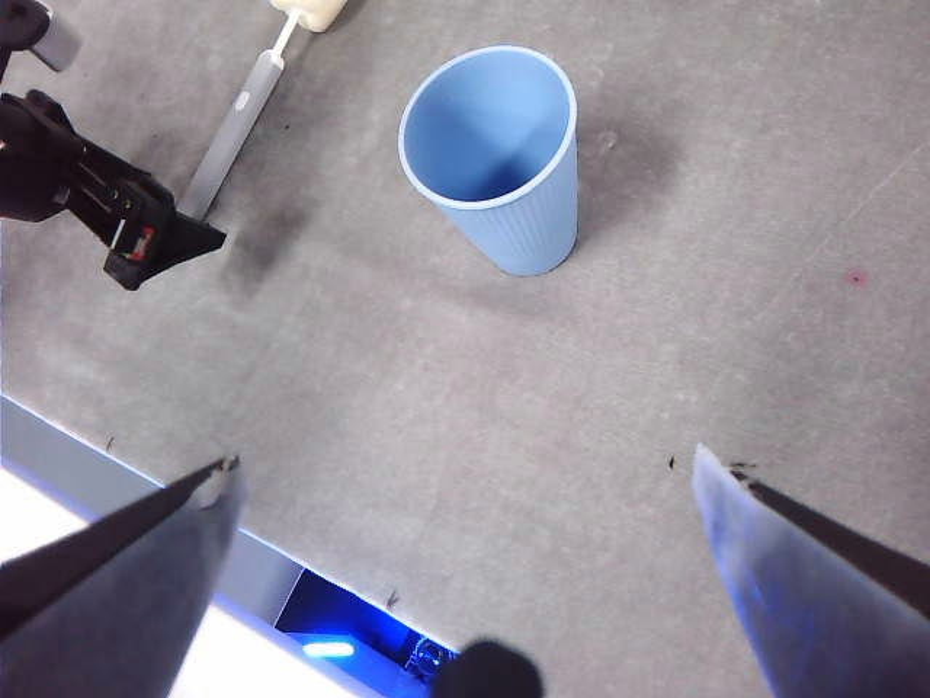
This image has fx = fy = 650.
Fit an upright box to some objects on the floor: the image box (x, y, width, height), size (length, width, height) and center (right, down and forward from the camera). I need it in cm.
blue trash bin: [398, 47, 179, 229]; [8.2, 8.0, 10.8]; [2.3, -8.5, 34.1] cm

